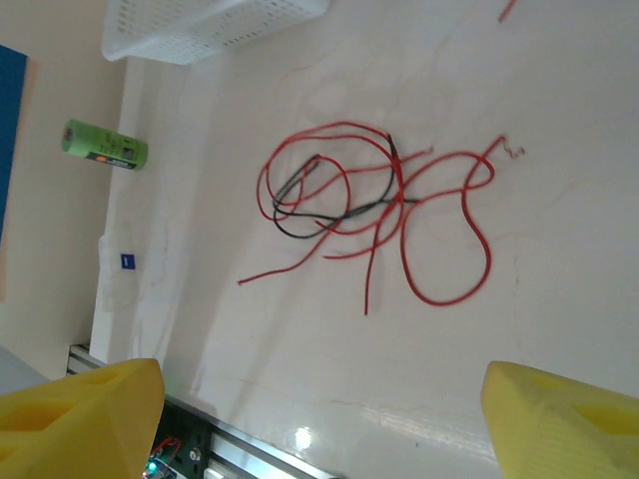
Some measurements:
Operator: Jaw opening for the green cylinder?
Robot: Close to 48 mm.
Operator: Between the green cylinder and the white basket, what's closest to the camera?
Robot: the white basket
